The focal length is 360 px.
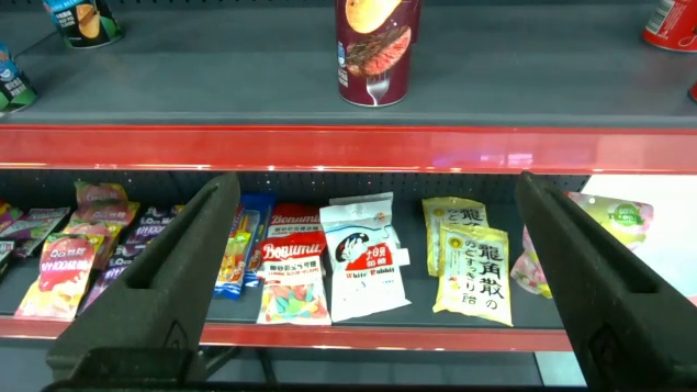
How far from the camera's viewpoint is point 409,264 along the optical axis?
0.690 metres

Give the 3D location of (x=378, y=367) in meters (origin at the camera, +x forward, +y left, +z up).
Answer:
(0.928, -0.076, -0.446)

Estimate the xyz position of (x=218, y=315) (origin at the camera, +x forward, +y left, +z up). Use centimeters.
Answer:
(62.0, 22.7, -20.9)

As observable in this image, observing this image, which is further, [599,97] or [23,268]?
[23,268]

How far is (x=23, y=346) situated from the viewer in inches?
37.79

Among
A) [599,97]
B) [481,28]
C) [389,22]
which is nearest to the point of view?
[389,22]

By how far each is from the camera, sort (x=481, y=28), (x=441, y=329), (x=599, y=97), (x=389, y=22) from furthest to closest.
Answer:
(x=441, y=329)
(x=481, y=28)
(x=599, y=97)
(x=389, y=22)

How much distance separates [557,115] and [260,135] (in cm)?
25.7

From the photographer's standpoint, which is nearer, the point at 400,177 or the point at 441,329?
the point at 441,329

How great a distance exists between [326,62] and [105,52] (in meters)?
0.269

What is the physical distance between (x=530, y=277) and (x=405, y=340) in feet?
0.818

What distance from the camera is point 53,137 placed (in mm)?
318

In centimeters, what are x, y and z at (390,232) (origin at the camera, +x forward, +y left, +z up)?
(68.4, -7.8, -7.0)

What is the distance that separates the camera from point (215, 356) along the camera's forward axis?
3.018 ft

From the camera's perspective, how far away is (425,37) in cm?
43.0

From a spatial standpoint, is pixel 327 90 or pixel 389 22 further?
pixel 327 90

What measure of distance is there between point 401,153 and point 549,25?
1.038ft

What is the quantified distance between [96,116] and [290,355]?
810 millimetres

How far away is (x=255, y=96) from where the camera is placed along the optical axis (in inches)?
13.27

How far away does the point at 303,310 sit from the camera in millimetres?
615

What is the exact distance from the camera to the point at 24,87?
0.333 m

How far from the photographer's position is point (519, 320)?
0.615m

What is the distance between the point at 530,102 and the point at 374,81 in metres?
0.146
